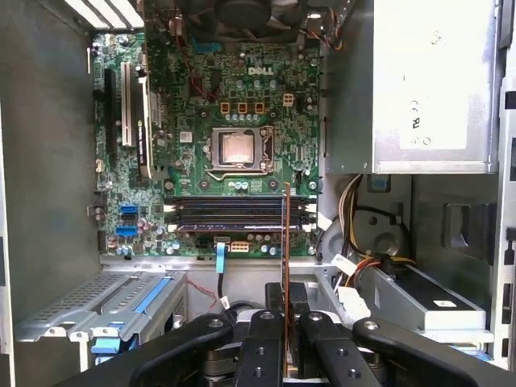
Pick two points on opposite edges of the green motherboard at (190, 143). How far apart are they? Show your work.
Physical size ~ 24.4 cm
Edge pixels: (96, 143), (319, 144)
Apparent size = sqrt((319 - 96)**2 + (144 - 143)**2) = 223 px
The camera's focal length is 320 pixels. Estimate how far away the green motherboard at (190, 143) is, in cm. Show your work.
Distance from the camera = focal length * physical size / apparent size = 320 * 24.4 / 223 = 35.0 cm
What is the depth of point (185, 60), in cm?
34.2
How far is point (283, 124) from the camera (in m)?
0.346
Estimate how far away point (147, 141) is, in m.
0.278
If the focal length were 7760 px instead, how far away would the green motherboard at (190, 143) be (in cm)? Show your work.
Distance from the camera = focal length * physical size / apparent size = 7760 * 24.4 / 223 = 849.1 cm
